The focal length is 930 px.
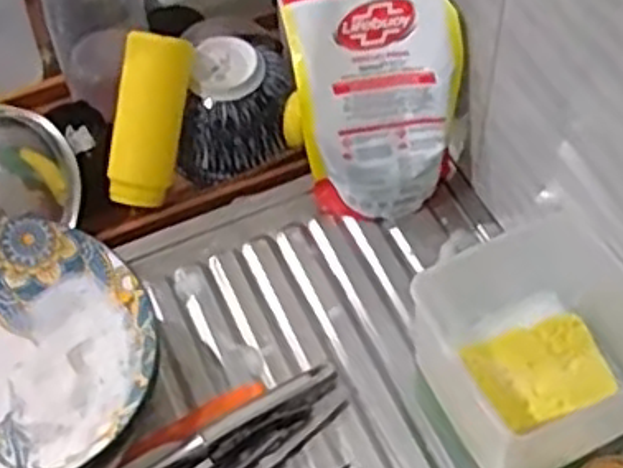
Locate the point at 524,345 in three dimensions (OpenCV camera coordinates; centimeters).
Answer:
(15.4, 8.0, 67.3)

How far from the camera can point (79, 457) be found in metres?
0.635

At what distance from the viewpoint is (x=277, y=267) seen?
2.664 ft

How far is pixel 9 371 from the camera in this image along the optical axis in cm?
68.1

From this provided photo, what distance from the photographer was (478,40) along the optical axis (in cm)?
73.0

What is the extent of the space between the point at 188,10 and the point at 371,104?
296 mm

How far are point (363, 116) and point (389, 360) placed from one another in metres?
0.201

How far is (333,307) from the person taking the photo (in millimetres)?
786

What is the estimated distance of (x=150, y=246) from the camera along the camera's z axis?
82.1cm

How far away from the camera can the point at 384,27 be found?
76.1 centimetres

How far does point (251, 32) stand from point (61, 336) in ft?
1.211

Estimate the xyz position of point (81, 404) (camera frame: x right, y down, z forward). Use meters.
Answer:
(-0.164, 0.121, 0.671)

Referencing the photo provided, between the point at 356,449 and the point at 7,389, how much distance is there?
259 millimetres

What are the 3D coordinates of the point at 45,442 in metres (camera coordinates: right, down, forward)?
(-0.185, 0.145, 0.655)

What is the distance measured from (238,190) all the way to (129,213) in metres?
0.103

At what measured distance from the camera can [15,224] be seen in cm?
72.6

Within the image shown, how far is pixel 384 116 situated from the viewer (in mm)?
768

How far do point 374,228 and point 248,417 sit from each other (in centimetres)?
22.1
